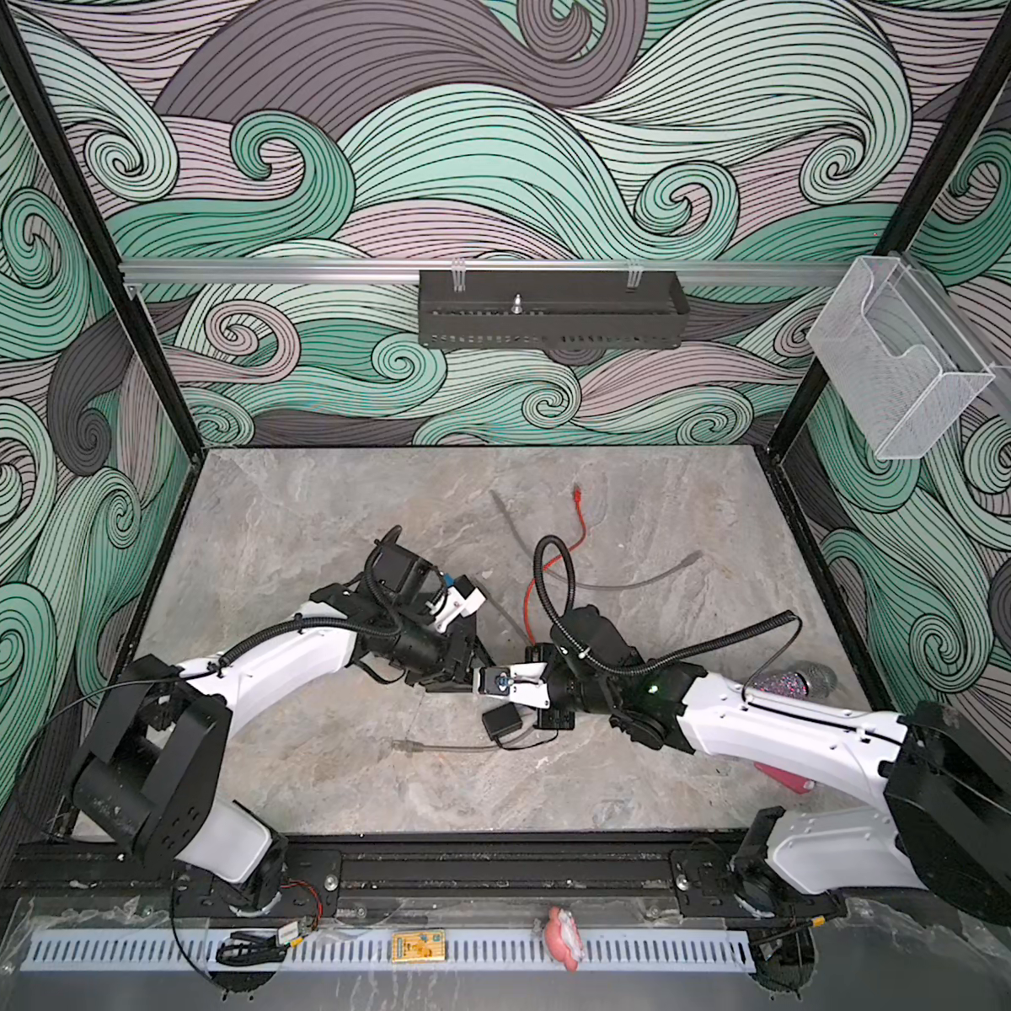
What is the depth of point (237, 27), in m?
0.76
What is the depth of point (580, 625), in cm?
65.1
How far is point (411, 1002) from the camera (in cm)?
67.5
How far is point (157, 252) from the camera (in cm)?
97.5
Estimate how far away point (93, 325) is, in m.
0.95
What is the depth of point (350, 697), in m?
0.91
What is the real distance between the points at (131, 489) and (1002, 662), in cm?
130.9
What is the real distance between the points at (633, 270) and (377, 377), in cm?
49.5
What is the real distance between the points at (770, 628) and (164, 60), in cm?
97.3
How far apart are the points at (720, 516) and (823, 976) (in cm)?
68.6
